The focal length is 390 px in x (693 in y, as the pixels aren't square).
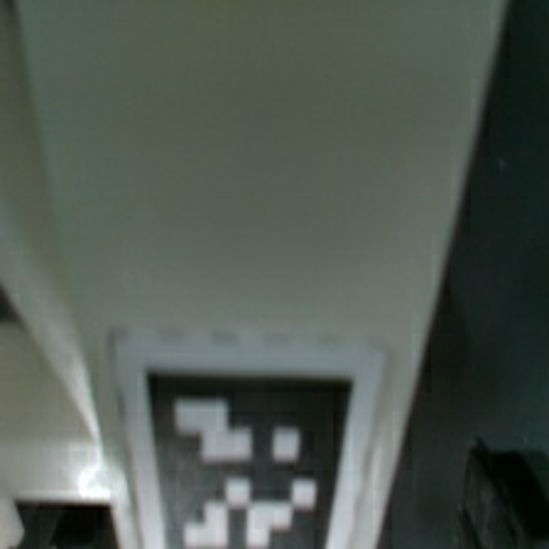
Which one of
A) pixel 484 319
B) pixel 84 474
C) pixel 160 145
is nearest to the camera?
pixel 160 145

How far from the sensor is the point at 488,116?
0.062m

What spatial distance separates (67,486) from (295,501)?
34 millimetres

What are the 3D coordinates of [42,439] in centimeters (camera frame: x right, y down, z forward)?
(-3.3, 1.3, 5.4)

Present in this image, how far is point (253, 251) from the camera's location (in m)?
0.033

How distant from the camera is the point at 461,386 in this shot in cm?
8.6

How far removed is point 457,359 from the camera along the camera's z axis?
8.3 cm

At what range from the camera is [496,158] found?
0.214 feet

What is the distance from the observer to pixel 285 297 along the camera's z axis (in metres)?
0.035

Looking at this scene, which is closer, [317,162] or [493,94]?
[317,162]

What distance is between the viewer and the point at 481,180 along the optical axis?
0.219 feet

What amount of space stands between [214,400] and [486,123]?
5.1cm

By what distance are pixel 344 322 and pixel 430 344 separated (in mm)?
53

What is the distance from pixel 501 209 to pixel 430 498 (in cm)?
5.2

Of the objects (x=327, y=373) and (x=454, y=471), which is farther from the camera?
(x=454, y=471)

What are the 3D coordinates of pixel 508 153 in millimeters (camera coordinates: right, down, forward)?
(38, -11, 65)

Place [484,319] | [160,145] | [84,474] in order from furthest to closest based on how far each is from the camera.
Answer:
[484,319], [84,474], [160,145]

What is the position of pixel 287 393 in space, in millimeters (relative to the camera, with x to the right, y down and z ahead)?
(1, 7, 39)

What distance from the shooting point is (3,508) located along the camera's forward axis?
0.312ft

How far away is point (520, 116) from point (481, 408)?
0.043m

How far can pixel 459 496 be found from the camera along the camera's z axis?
103 mm

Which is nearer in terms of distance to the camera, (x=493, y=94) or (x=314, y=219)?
(x=314, y=219)
